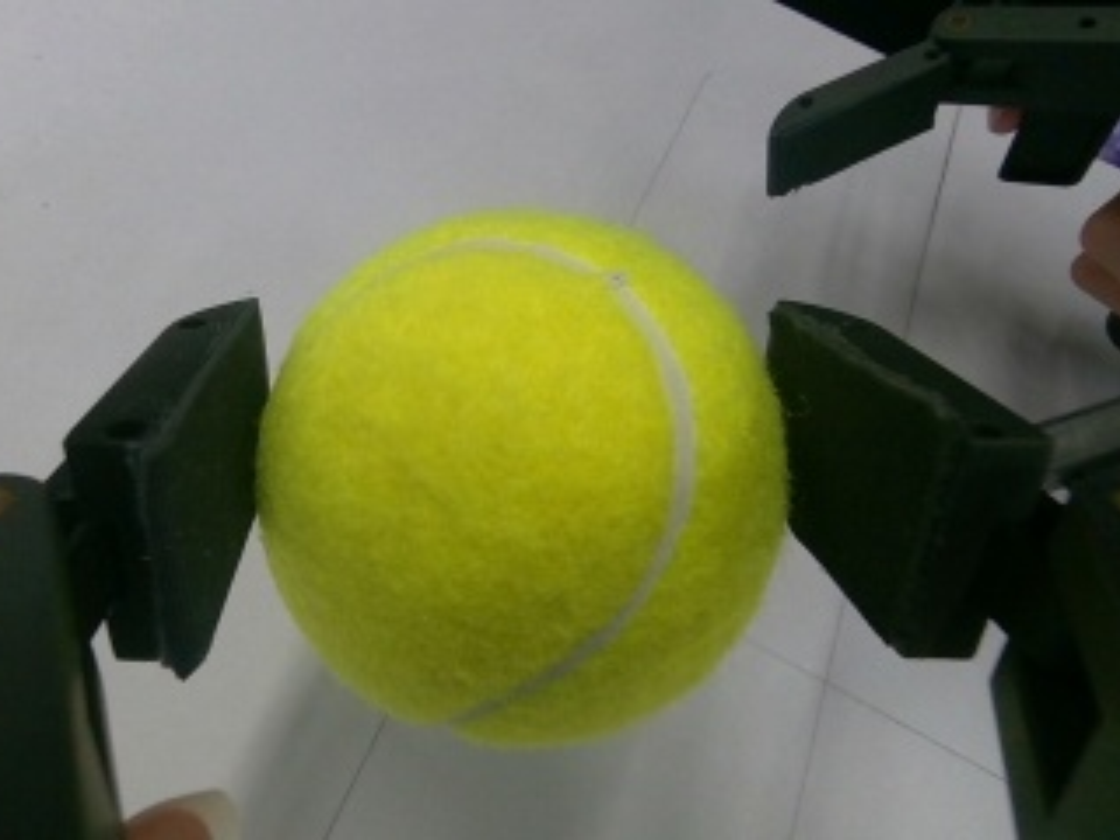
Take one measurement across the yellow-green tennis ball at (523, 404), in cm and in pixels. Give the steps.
Real size ≈ 5.7 cm
Endpoints: (523, 211), (523, 743)
Size in the image = 743 − 211 = 532 px
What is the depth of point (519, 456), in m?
0.068
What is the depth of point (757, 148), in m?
0.266
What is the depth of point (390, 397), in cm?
7.2
